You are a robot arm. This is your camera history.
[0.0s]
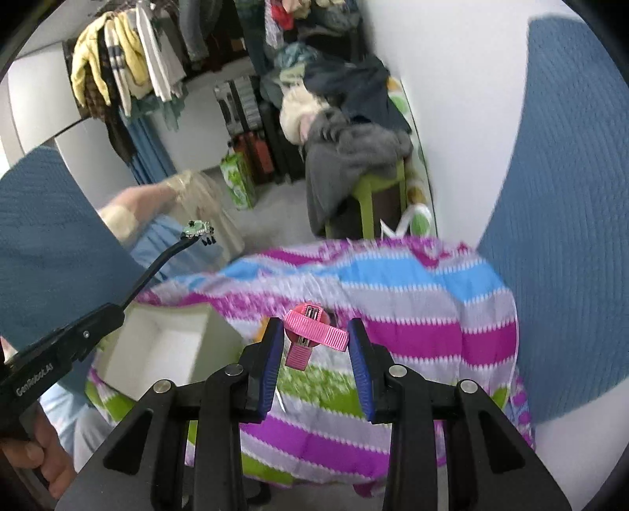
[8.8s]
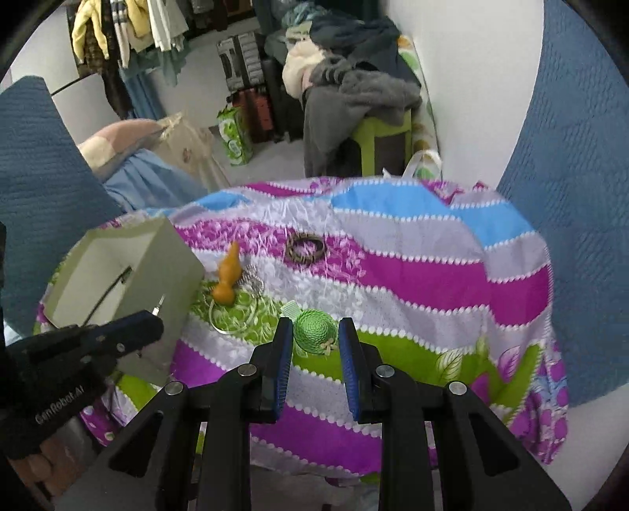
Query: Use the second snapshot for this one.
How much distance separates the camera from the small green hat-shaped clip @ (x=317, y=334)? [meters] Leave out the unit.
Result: 0.120
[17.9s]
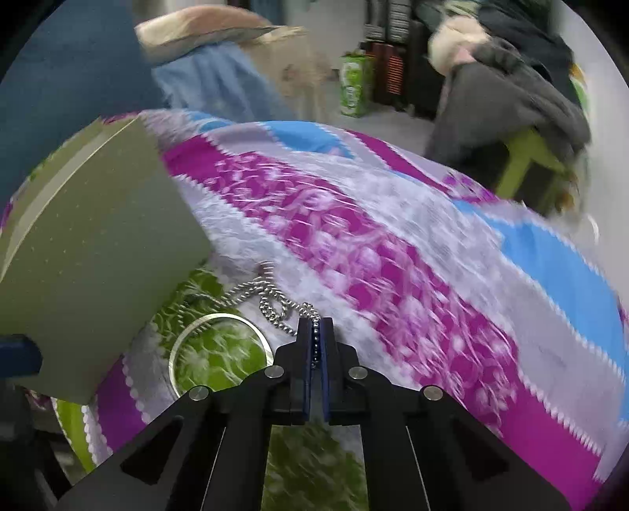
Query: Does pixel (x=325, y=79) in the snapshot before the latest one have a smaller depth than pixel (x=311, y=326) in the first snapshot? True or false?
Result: False.
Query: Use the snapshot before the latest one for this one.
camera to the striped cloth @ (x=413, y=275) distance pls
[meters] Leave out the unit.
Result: 0.278
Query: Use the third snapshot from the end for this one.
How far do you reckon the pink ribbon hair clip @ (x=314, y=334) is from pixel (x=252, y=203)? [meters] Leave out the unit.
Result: 1.572
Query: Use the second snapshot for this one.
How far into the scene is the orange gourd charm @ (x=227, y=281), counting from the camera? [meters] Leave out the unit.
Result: 0.286
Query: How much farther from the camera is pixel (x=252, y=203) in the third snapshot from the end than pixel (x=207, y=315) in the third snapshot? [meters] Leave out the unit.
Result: 1.428
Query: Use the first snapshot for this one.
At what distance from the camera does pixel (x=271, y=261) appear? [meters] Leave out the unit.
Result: 0.577
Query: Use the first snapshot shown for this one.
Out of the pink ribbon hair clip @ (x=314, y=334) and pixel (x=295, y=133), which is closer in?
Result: pink ribbon hair clip @ (x=314, y=334)
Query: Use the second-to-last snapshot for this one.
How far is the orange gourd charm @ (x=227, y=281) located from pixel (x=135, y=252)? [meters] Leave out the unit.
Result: 0.187
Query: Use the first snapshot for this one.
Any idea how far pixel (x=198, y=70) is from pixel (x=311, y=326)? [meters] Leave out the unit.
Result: 2.348
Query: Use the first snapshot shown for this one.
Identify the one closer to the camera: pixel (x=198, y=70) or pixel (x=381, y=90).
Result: pixel (x=381, y=90)
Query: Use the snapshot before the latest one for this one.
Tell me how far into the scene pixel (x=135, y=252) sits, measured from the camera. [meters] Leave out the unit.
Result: 0.314
